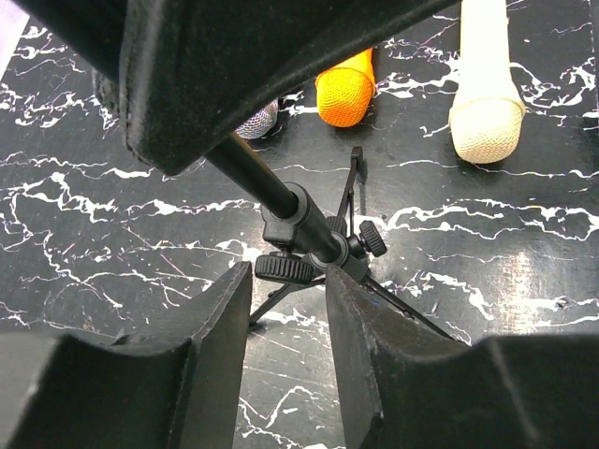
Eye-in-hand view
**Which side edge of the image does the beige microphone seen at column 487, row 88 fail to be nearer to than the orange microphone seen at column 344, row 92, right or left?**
Left

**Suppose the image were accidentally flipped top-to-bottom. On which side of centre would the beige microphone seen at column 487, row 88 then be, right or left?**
Right

